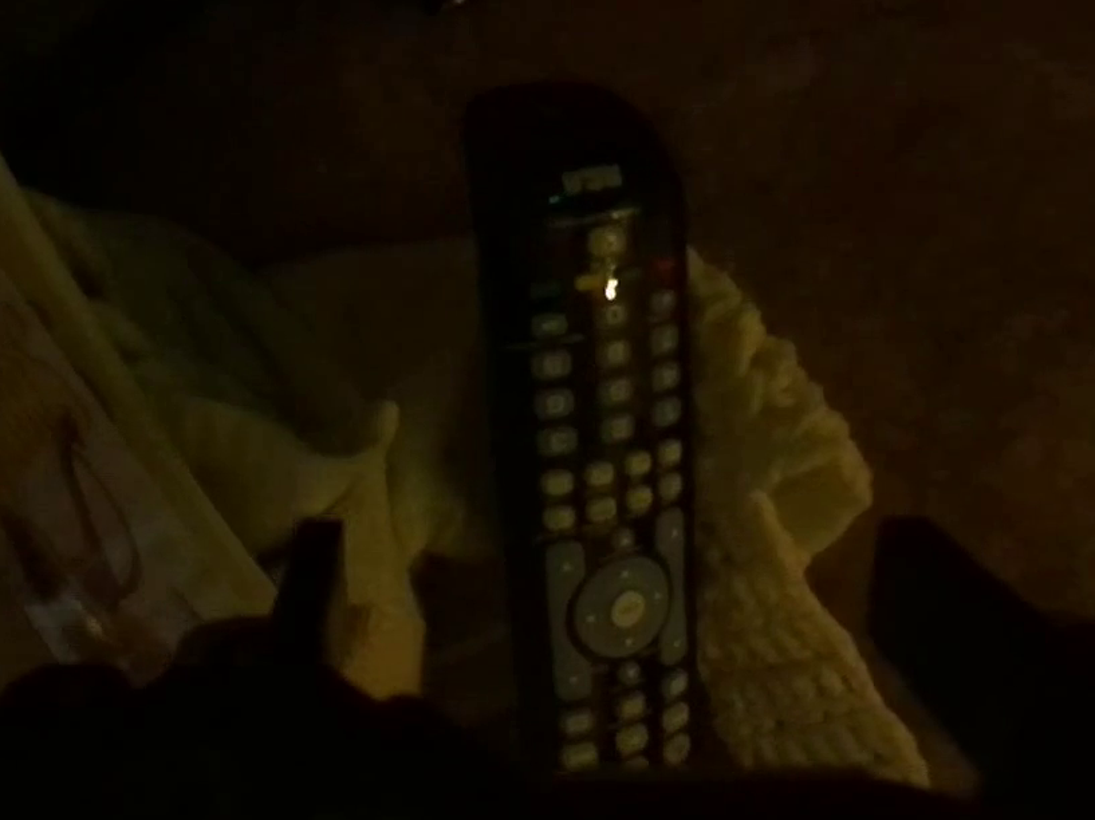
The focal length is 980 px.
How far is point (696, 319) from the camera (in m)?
0.221
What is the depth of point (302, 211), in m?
0.270
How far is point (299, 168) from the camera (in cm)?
26.7
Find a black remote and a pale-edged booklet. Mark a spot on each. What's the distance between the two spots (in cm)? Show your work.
Black remote: pixel (611, 378), depth ≈ 20.9 cm
Pale-edged booklet: pixel (35, 458), depth ≈ 24.4 cm
Gap across the image ≈ 13.8 cm
Depth gap = 24.4 - 20.9 = 3.5 cm
Distance = sqrt(gap across the image^2 + depth gap^2) = sqrt(13.8^2 + 3.5^2) = 14.2 cm
